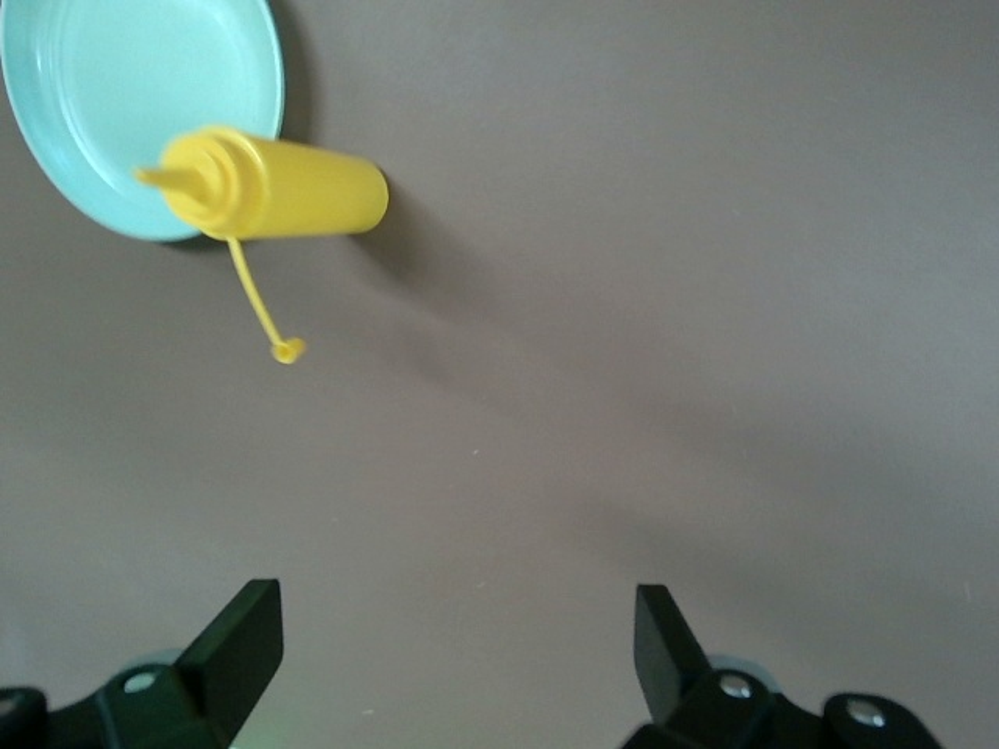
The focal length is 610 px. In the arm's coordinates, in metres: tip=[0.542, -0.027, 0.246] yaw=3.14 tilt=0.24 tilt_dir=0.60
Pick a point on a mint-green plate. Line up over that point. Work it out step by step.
Mint-green plate: pixel (110, 78)
Going straight down, the gripper lands at: (556, 377)
Error right in the picture ≈ -0.298 m
Error up in the picture ≈ 0.194 m
Picture right, in the arm's axes = (cos(yaw), sin(yaw)) = (cos(3.14), sin(3.14)) = (-1.000, 0.002)
Picture up, in the arm's axes = (-sin(yaw), cos(yaw)) = (-0.002, -1.000)
Move = error right × picture right + error up × picture up = -0.298 × (-1.000, 0.002) + 0.194 × (-0.002, -1.000) = (0.298, -0.195) m
New position = tip + move = (0.542, -0.027) + (0.298, -0.195) = (0.840, -0.222) m
Length of the move = √(0.298² + (-0.195)²) = 0.356 m
Lined up before moving (within 0.02 m)? 0.356 ≥ 0.02, so no
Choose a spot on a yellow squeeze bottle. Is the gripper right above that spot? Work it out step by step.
Yellow squeeze bottle: pixel (238, 186)
Going straight down, the gripper lands at: (556, 377)
Error right in the picture ≈ -0.118 m
Error up in the picture ≈ 0.114 m
Picture right, in the arm's axes = (cos(yaw), sin(yaw)) = (cos(3.14), sin(3.14)) = (-1.000, 0.002)
Picture up, in the arm's axes = (-sin(yaw), cos(yaw)) = (-0.002, -1.000)
Move = error right × picture right + error up × picture up = -0.118 × (-1.000, 0.002) + 0.114 × (-0.002, -1.000) = (0.118, -0.114) m
New position = tip + move = (0.542, -0.027) + (0.118, -0.114) = (0.660, -0.141) m
Length of the move = √(0.118² + (-0.114)²) = 0.164 m
Lined up (within 0.02 m)? 0.164 ≥ 0.02, so no
